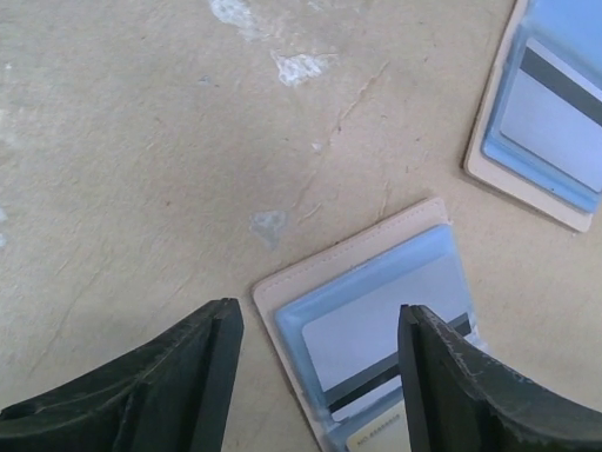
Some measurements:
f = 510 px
Q1. distance from camera to the spot at (529, 243)? Use inches. Digits only.
A1. 11.1

Q2. Is the spot at (20, 146) farther from the camera than the card holder at (292, 308)?
A2. no

Q3. depth check: the spot at (452, 338) beyond the spot at (512, 313)?
A3. no

Q4. Camera-to-spot at (166, 325) range? Use inches. Digits only.
A4. 8.5

Q5. What depth would a depth sensor at the camera report for the spot at (349, 259)? Use inches. Digits only.
A5. 9.4

Q6. What's the distance to the spot at (574, 283) from the camera position? Use inches. Digits only.
A6. 11.7

